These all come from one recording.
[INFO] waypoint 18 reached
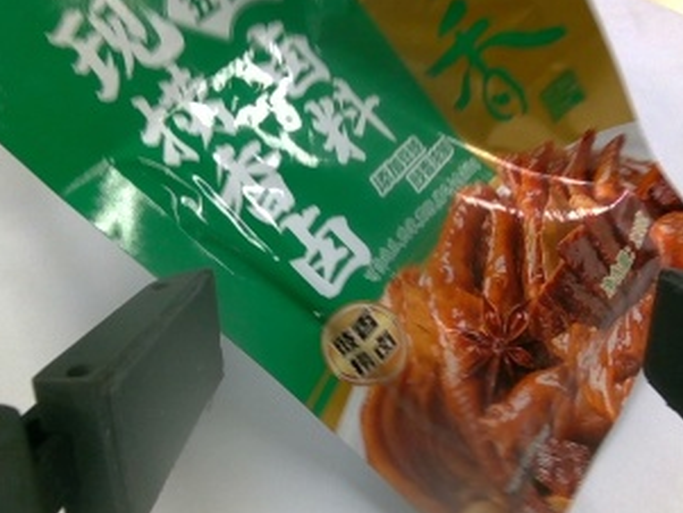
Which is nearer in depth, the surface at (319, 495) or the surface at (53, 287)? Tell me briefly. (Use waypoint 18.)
I'd say the surface at (319, 495).
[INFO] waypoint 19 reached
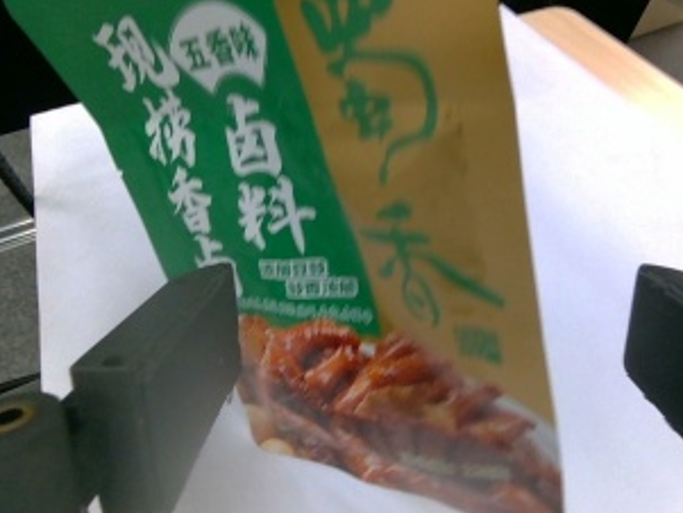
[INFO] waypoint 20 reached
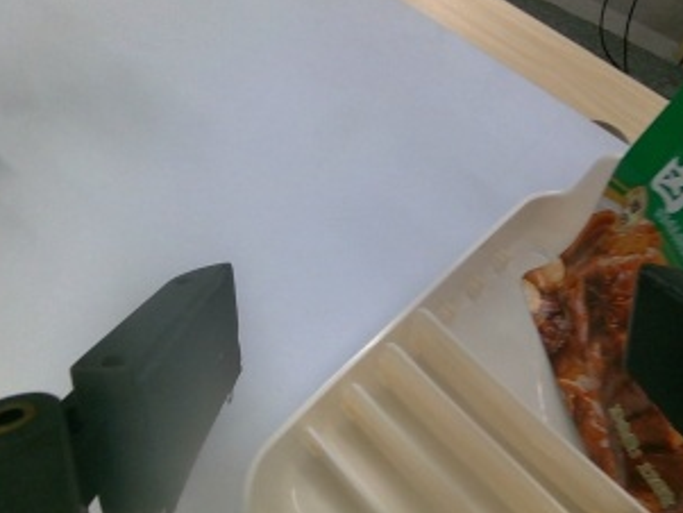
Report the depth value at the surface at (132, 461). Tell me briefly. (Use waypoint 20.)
69 mm, roughly.
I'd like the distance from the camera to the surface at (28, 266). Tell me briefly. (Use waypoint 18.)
Its depth is about 251 mm.
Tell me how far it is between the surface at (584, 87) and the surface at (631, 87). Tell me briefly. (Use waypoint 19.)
Approximately 67 mm.
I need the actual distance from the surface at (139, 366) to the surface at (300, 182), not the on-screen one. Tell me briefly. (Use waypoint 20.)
Around 276 mm, point to point.
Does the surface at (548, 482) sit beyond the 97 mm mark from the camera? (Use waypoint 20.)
Yes
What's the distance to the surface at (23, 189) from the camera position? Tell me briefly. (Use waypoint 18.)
Its depth is about 288 mm.
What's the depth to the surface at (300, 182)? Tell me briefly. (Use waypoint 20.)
Roughly 336 mm from the viewpoint.
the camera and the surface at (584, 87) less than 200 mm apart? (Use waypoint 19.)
No
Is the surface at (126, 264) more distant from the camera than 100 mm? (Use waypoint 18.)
Yes
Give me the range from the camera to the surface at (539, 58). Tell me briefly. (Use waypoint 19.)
The depth is 488 mm.
